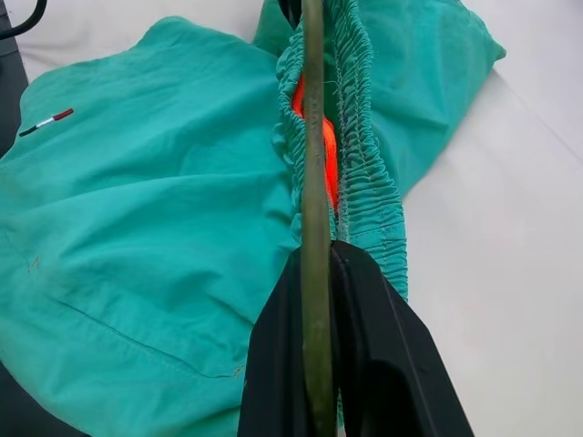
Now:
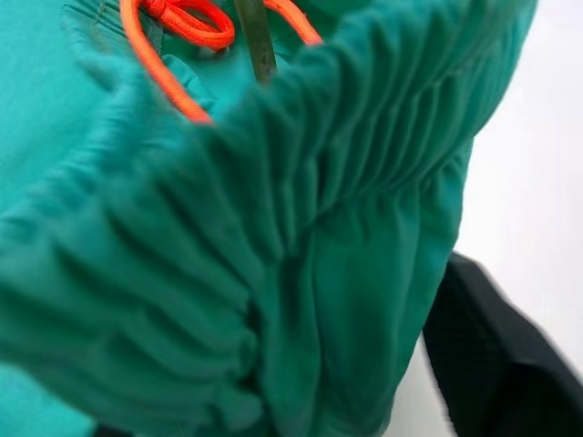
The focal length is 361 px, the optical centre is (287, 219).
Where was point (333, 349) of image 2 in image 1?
out of view
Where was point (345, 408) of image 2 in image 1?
out of view
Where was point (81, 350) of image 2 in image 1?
out of view
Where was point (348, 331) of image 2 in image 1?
out of view
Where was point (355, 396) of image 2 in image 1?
out of view
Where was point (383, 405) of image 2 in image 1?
out of view
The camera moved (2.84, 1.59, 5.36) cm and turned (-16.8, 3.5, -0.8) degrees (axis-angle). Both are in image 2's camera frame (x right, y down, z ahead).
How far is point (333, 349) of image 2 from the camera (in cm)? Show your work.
Same point in image 1: out of view, so can't triangulate
Depth by eye ≈ 6.8 cm
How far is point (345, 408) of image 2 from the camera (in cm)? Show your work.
Same point in image 1: out of view, so can't triangulate
Depth by eye ≈ 7.0 cm
